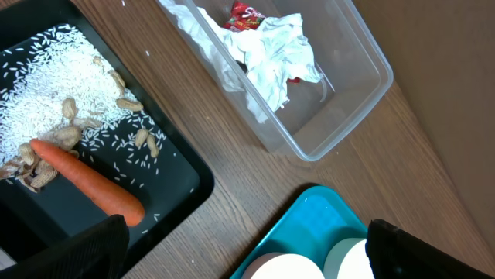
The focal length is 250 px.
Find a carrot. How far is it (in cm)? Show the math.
Location: (114, 200)
Opposite edges: (32, 147), (142, 219)
Size in the image = √((142 − 32)² + (219 − 147)²) = 131 px
True size ≈ 13.4 cm
Depth = focal length × true size / size in the image = 250 × 13.4 / 131 = 25.6 cm
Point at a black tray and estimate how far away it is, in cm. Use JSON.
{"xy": [47, 216], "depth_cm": 26.5}
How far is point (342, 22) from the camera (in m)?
0.34
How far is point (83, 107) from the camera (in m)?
0.28
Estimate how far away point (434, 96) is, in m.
0.44
